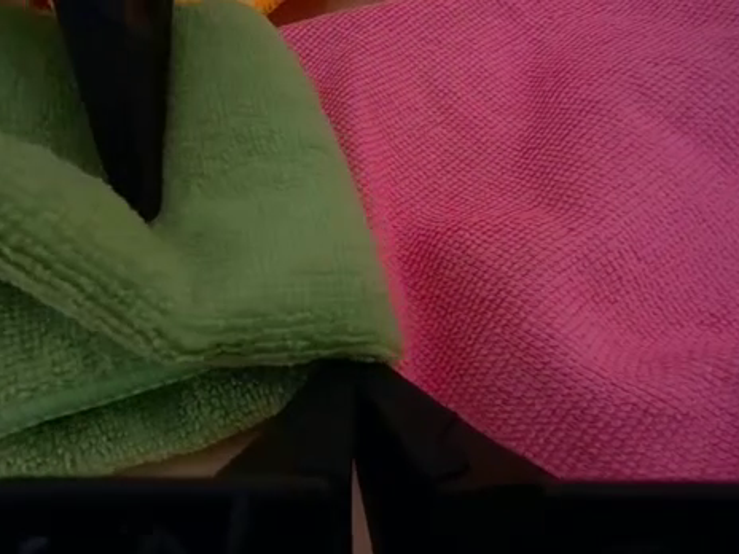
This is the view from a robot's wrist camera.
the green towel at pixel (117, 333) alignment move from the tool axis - Left by 46 millimeters, up by 15 millimeters
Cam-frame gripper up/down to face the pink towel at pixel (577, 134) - Up
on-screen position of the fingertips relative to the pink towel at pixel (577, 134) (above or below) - Below
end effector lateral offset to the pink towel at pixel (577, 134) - Right by 62 millimeters
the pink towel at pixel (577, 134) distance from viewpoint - 139 millimeters
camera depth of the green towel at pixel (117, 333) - 97 millimeters
